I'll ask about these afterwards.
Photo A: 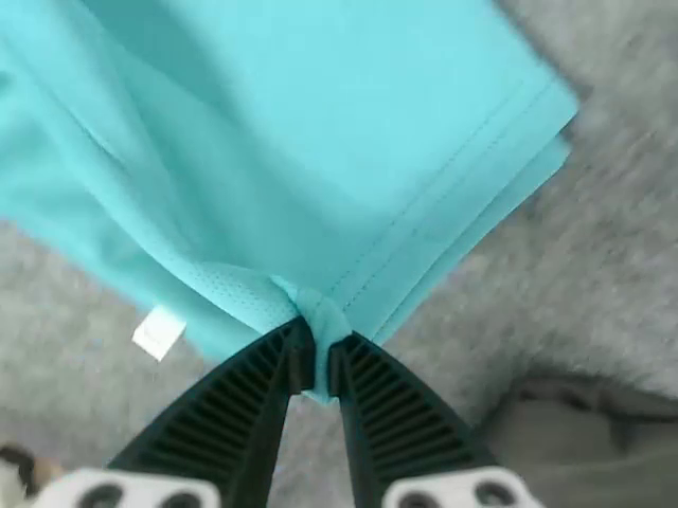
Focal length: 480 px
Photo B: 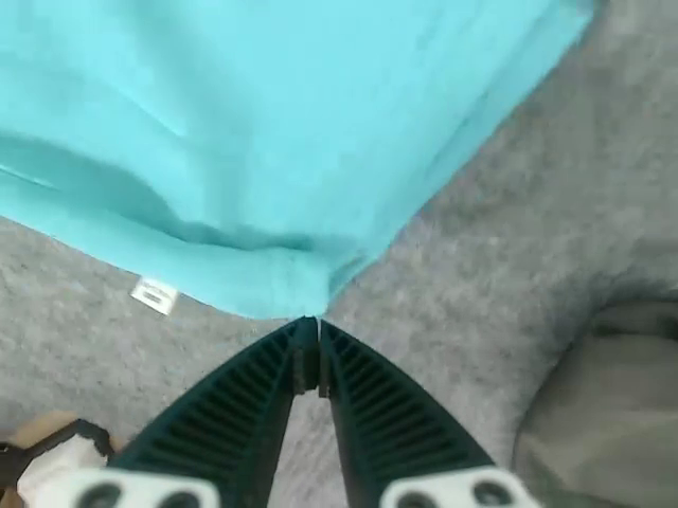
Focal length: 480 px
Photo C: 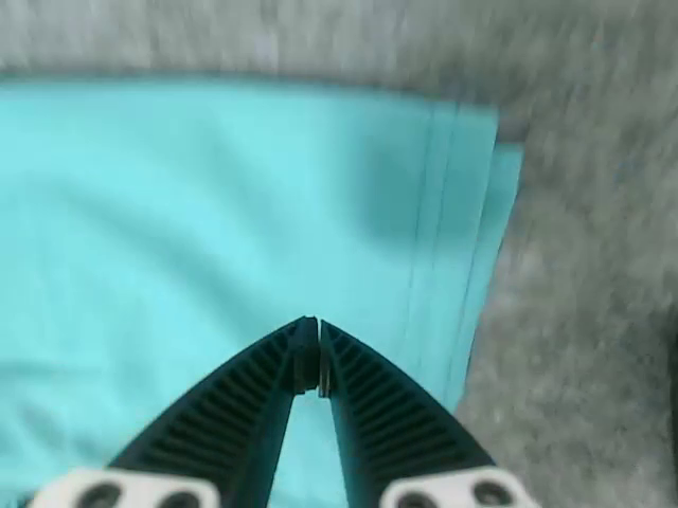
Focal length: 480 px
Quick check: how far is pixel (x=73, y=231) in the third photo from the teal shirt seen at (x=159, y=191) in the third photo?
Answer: 3.3 centimeters.
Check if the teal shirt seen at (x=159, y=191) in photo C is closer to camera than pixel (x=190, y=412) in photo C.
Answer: No.
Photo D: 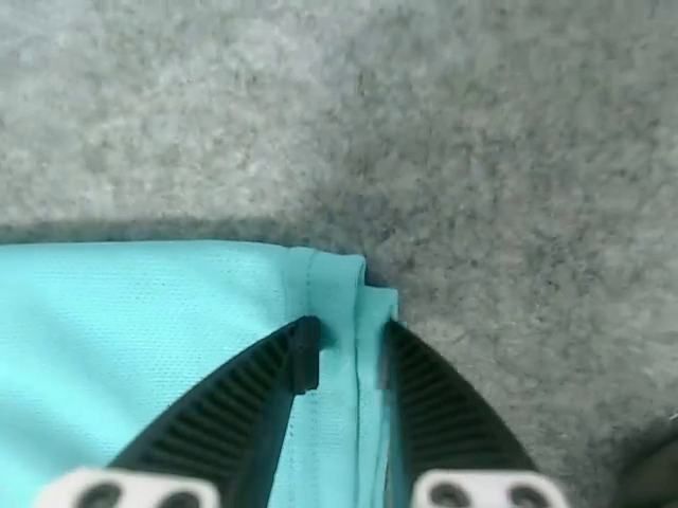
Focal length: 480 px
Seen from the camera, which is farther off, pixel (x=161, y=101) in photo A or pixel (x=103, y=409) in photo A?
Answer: Pixel (x=103, y=409) in photo A.
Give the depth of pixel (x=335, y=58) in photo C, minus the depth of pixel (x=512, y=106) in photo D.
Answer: 2.8 centimeters.
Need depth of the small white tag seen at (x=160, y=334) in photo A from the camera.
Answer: 20.5 centimeters.
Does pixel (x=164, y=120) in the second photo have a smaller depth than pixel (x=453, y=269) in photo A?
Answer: Yes.
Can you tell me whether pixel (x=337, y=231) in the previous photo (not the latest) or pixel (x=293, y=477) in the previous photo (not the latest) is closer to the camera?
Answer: Pixel (x=337, y=231) in the previous photo (not the latest).
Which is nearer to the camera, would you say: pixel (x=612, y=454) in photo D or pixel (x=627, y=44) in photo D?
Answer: Pixel (x=627, y=44) in photo D.
